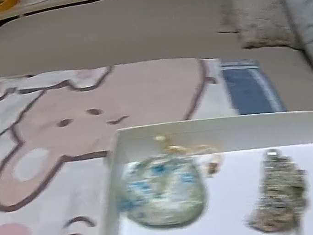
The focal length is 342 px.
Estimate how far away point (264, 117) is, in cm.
41.3
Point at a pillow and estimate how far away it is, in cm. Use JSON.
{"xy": [257, 2], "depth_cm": 71.2}
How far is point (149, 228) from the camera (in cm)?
35.2
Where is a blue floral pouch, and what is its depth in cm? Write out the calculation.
Pixel: (161, 193)
Edges: (121, 189), (205, 189)
Size in the image = 205 - 121 = 84 px
Physical size ~ 9.1 cm
Depth = focal length * physical size / size in the image = 342 * 9.1 / 84 = 37.0 cm
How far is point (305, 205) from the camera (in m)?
0.360
